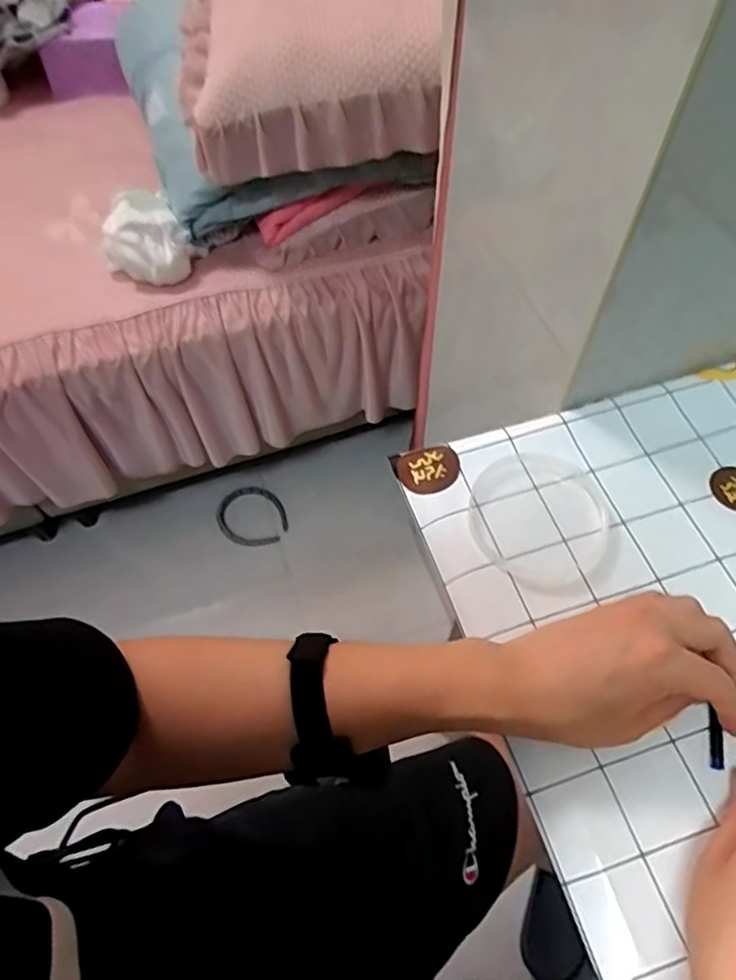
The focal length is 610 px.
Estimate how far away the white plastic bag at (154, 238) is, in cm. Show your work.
Opposite edges: (102, 250), (208, 250)
Real size ≈ 16.2 cm
Size in pixels = 208 - 102 = 106 px
Distance from the camera = focal length · real size / size in pixels = 610 · 16.2 / 106 = 93.2 cm
